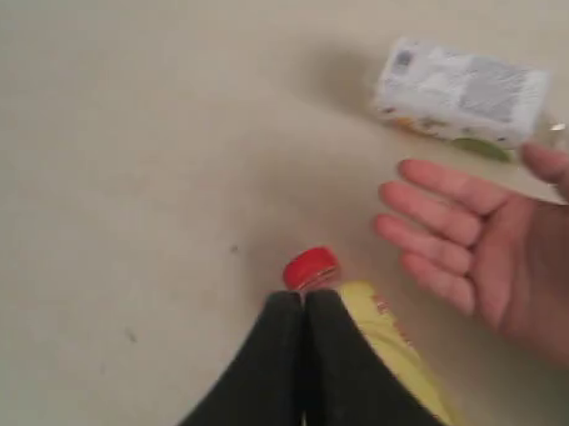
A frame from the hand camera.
sensor-to-point at 140,357 distance (mm): 489
closest between the point at 550,385 and the point at 174,29: point at 550,385
the point at 550,385 → the point at 140,357 length (mm): 295
depth at the point at 534,14 (mm): 523
sensor-to-point at 15,381 distance (mm): 506
front-most of the point at 302,89, the point at 45,51: point at 302,89
true distance the point at 15,381 to the point at 534,14 (mm): 526
Euclidean distance the point at 302,89 to the point at 45,51 (mm): 278
